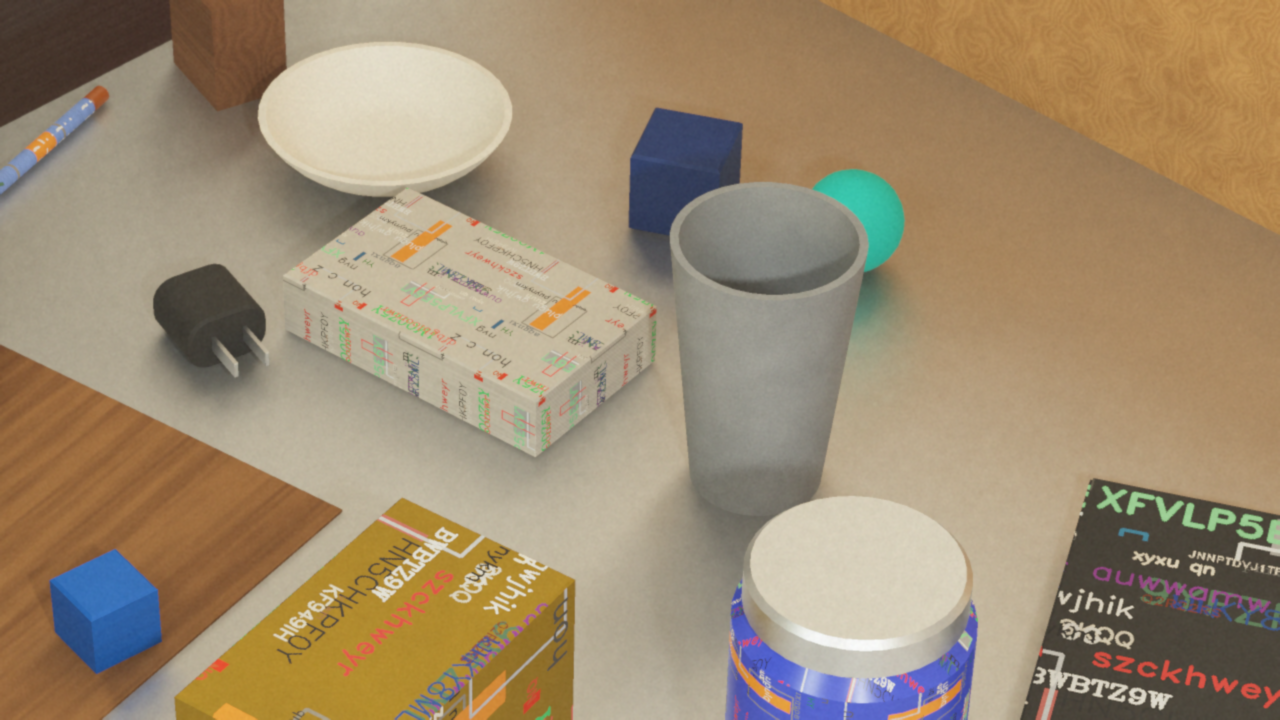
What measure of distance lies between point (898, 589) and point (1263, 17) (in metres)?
0.401

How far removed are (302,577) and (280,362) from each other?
12.0cm

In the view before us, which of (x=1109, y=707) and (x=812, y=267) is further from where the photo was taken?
(x=812, y=267)

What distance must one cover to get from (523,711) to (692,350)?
159 millimetres

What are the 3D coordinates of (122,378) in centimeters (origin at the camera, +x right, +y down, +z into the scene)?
(-19.0, 0.7, 130.9)

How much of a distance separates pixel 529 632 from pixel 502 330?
0.212 m

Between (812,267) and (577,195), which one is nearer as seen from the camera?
(812,267)

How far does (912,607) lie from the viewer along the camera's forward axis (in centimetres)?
103.6

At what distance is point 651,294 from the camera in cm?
135.7

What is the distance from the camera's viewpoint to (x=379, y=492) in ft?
4.141

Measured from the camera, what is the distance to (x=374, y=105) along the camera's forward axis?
1.443 m

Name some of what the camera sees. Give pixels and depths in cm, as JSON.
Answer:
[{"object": "cup", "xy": [760, 342], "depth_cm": 119.9}, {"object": "bowl", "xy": [385, 117], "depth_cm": 143.8}]

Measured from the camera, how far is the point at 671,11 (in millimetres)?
1512

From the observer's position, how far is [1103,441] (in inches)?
50.96

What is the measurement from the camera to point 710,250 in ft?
4.072

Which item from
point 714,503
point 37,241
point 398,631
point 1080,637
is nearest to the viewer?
point 398,631

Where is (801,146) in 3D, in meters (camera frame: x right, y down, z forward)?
(0.065, -0.086, 1.436)

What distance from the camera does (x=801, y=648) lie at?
3.381 ft
